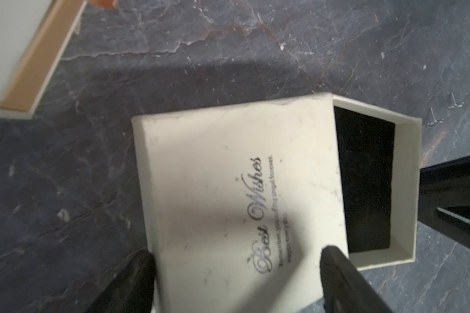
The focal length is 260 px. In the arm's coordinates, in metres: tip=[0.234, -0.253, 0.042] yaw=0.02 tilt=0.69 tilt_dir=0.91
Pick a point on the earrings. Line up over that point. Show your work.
Earrings: at (433, 118)
Spot straight below the gripper: (236, 264)
Gap right in the image ≈ 0.196 m
Gap up in the image ≈ 0.056 m
Image right, in the arm's axes = (cos(yaw), sin(yaw)) = (cos(0.02), sin(0.02)) = (1.000, 0.020)
Image up, in the arm's axes = (-sin(yaw), cos(yaw)) = (-0.020, 1.000)
Move = gap right * image right + gap up * image up = 0.196 * (1.000, 0.020) + 0.056 * (-0.020, 1.000) = (0.195, 0.060) m
Target = tip + move = (0.234, -0.253) + (0.195, 0.060) = (0.429, -0.193) m
Distance to move = sqrt(0.195^2 + 0.060^2) = 0.204 m
Lined up to begin with (within 0.02 m)? 0.204 >= 0.02, so no
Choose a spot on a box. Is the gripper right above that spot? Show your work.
Box: at (224, 190)
Spot straight below the gripper: (236, 264)
Gap right in the image ≈ -0.008 m
Gap up in the image ≈ 0.027 m
Image right, in the arm's axes = (cos(yaw), sin(yaw)) = (cos(0.02), sin(0.02)) = (1.000, 0.020)
Image up, in the arm's axes = (-sin(yaw), cos(yaw)) = (-0.020, 1.000)
Move = gap right * image right + gap up * image up = -0.008 * (1.000, 0.020) + 0.027 * (-0.020, 1.000) = (-0.009, 0.027) m
Target = tip + move = (0.234, -0.253) + (-0.009, 0.027) = (0.225, -0.226) m
Distance to move = sqrt((-0.009)^2 + 0.027^2) = 0.028 m
Lined up (within 0.02 m)? 0.028 >= 0.02, so no
